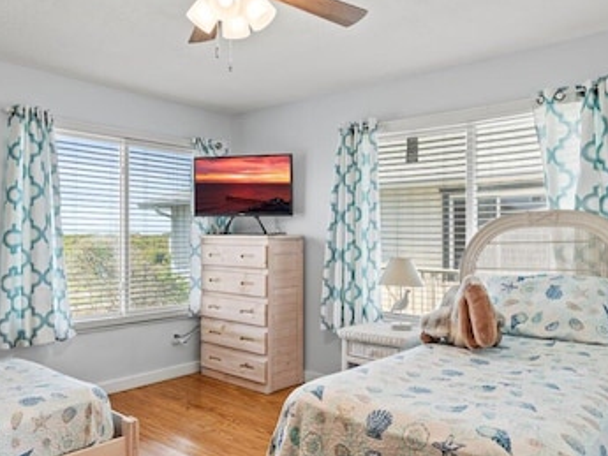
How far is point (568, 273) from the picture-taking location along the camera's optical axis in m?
3.21

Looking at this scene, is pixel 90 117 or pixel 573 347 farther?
pixel 90 117

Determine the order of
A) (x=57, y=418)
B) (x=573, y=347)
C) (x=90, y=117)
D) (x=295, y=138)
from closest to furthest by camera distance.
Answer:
(x=57, y=418) < (x=573, y=347) < (x=90, y=117) < (x=295, y=138)

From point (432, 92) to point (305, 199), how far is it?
137cm

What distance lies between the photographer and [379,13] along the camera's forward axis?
9.37 feet

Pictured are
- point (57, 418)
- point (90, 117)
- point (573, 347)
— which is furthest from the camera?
point (90, 117)

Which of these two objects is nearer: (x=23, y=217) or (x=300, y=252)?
(x=23, y=217)

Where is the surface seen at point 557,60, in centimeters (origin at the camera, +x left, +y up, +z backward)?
(-155, 103, -339)

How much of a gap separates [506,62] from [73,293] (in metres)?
3.53

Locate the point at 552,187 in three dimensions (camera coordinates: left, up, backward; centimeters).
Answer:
(-150, 24, -334)

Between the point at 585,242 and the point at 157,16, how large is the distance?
275 centimetres

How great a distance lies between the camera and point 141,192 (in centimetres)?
441

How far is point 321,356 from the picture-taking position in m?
4.46

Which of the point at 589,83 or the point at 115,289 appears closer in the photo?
the point at 589,83

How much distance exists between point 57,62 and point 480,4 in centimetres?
268

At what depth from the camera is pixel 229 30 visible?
2036 millimetres

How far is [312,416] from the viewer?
192 cm

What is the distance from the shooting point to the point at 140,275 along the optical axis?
173 inches

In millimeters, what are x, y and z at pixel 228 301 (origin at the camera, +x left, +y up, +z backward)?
(676, -648, -4475)

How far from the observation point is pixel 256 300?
14.0 feet

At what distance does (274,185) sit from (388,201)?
0.99 m

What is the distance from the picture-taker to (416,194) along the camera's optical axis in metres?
4.02

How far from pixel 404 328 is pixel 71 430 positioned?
2.24 m
